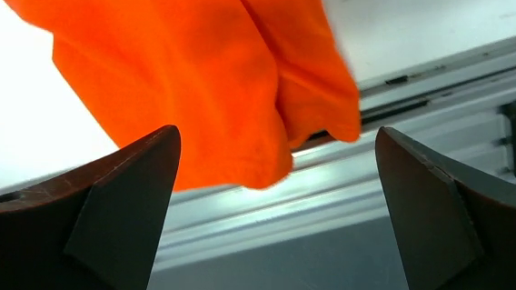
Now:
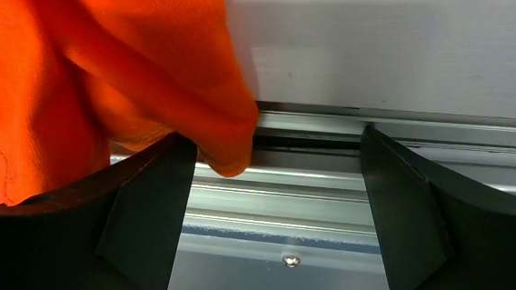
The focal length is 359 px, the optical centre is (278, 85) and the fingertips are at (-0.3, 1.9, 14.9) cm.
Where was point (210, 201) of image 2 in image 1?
[348, 171]
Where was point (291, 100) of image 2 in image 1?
[378, 83]
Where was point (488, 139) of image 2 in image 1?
[491, 69]
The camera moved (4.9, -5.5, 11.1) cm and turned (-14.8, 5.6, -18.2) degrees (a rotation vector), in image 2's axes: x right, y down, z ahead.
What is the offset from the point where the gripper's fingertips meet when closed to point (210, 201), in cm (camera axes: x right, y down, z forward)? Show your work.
Same point in image 1: (348, 171)
Lens distortion: small
Without the rotation = (348, 171) rotated by (14.8, -5.6, 18.2) degrees = (296, 89)
Parallax in y = 89 − 201 = -112 px
Pixels from centre = 89 − 85 = 4 px
Depth = (focal length × move down − pixels from centre × move ahead) ÷ parallax = (359 × (-5.5) − 4 × 11.1) ÷ (-112) = (-1974.5 − 44.4) ÷ (-112) = -2018.9 ÷ (-112) = 18.0 cm
Right of the camera = (x − centre x) × depth ÷ focal length = (210 − 278) × 18.0 ÷ 359 = -3.4 cm
Down from the camera = (y − centre y) × depth ÷ focal length = (201 − 85) × 18.0 ÷ 359 = 5.8 cm
Offset = (right, down, depth) − fingertips = (-3.4, 5.8, 18.0) − (-0.3, 1.9, 14.9) = (-3.1, 3.9, 3.1) cm
Between the fingers? no
